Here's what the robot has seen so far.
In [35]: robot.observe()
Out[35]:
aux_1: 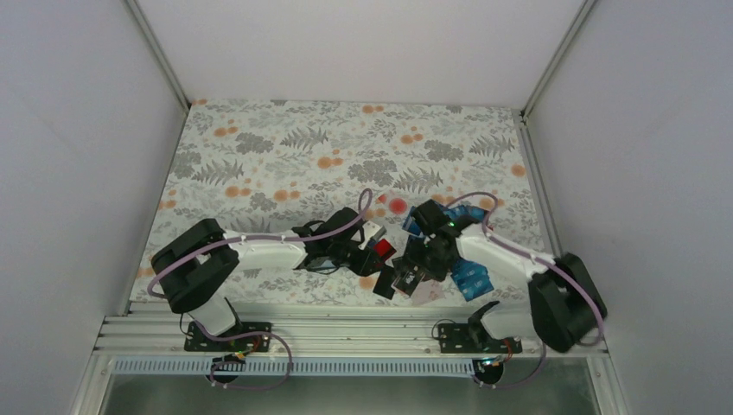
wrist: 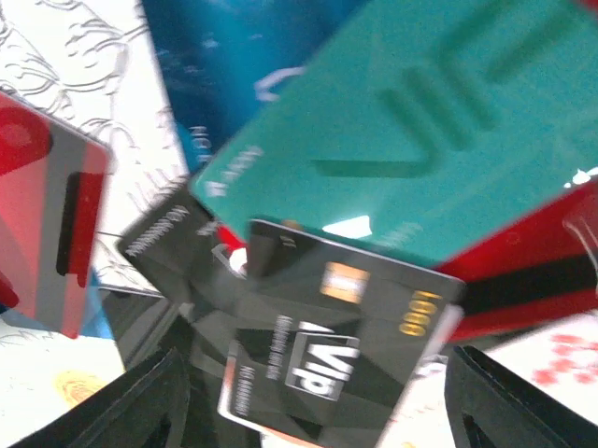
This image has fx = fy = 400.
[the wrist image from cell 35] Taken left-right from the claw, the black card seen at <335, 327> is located 0.4 cm to the right.
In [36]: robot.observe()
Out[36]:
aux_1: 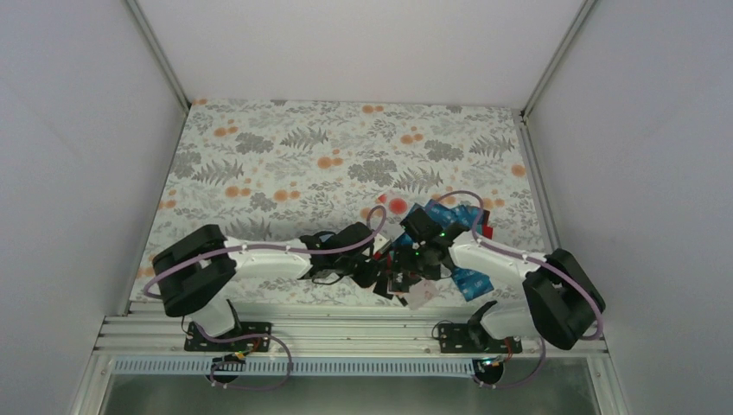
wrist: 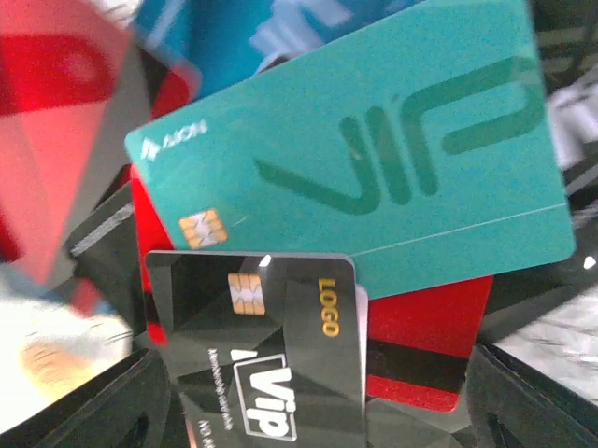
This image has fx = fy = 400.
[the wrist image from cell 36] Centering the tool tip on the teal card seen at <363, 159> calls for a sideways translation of 0.8 cm to the right.
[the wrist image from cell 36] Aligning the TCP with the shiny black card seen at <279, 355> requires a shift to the left.
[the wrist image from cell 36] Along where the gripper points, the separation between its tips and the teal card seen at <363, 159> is 0.6 cm.
